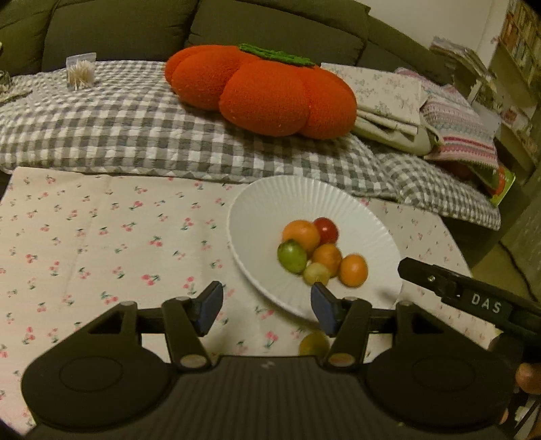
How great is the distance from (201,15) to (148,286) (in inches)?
32.88

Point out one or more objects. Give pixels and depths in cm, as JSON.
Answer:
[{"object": "white plate", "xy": [271, 203], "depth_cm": 31.0}]

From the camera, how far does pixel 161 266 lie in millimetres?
237

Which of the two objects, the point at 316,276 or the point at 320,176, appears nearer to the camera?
the point at 316,276

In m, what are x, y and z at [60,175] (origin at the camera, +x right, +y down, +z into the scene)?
(-0.301, -0.076, 0.268)

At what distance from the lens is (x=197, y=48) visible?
34.7cm

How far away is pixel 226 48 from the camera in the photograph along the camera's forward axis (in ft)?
1.133

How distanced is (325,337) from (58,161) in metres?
0.414

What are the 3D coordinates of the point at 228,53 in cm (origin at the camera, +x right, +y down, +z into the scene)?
(-6.1, -27.6, 32.7)

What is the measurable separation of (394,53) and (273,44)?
49.6 cm

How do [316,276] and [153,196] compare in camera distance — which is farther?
[153,196]

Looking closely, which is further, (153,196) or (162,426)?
(153,196)

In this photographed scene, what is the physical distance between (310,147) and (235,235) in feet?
0.782

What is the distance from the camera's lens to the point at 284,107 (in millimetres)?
318

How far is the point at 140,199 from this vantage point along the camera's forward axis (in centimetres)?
29.3

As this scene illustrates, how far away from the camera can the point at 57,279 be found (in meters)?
0.185

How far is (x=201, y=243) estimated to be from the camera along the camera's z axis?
0.266 metres

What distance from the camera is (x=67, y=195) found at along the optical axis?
0.257m
